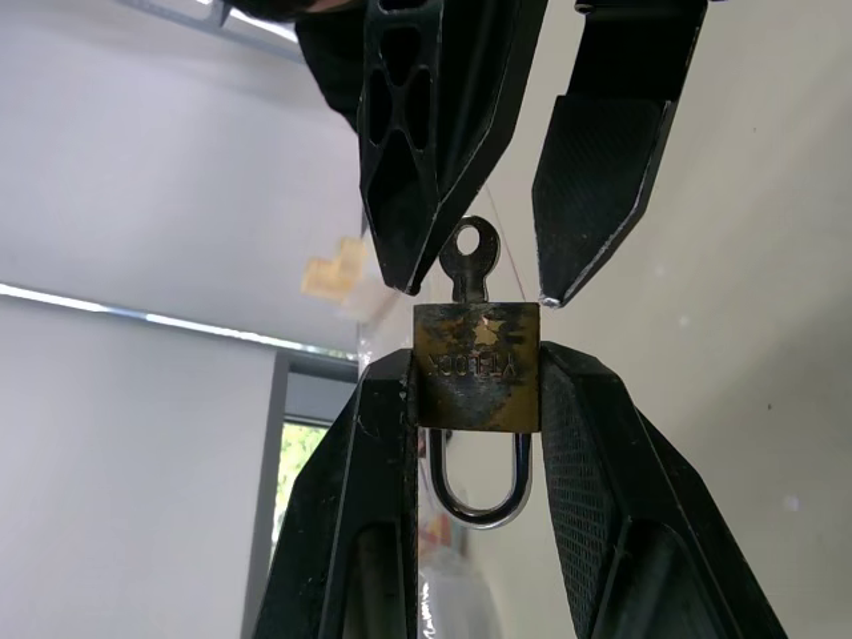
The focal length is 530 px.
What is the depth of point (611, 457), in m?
0.064
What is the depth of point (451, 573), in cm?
33.1
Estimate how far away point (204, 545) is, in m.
0.734
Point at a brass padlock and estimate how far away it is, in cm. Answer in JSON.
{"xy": [474, 345], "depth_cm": 9.4}
